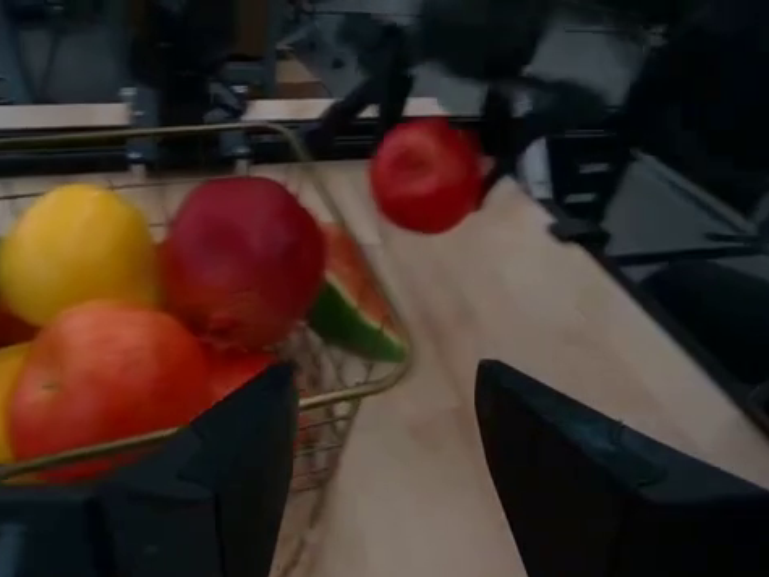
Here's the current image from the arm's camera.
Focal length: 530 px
Input: depth from camera for the apple
1: 35.2 centimetres
2: 9.3 centimetres
3: 18.1 centimetres
4: 4.8 centimetres
Output: 1: 35.2 centimetres
Input: Set the gripper width for the apple: how wide is it?
1: 1.7 centimetres
2: 2.9 centimetres
3: 4.8 centimetres
4: 7.9 centimetres
Output: 4: 7.9 centimetres
